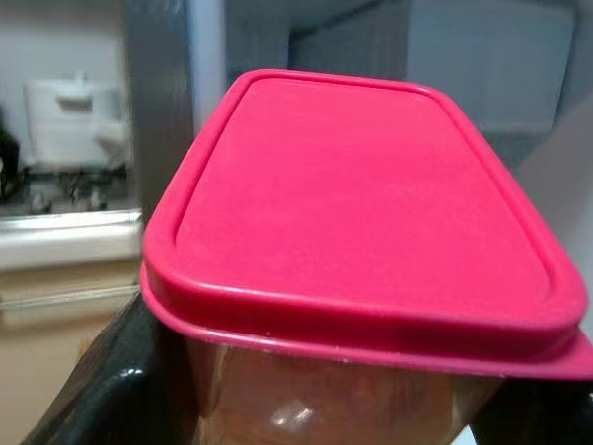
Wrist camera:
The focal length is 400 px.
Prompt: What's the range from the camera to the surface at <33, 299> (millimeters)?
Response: The surface at <33, 299> sits about 548 millimeters away.

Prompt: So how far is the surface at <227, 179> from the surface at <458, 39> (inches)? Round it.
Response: Somewhere around 12 inches.

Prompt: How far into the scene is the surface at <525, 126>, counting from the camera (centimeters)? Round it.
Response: 37 centimeters.

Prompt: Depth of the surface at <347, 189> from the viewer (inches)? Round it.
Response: Close to 3 inches.

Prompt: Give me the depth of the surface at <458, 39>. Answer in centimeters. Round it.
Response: Somewhere near 31 centimeters.

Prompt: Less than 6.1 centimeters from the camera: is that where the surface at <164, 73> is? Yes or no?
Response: no

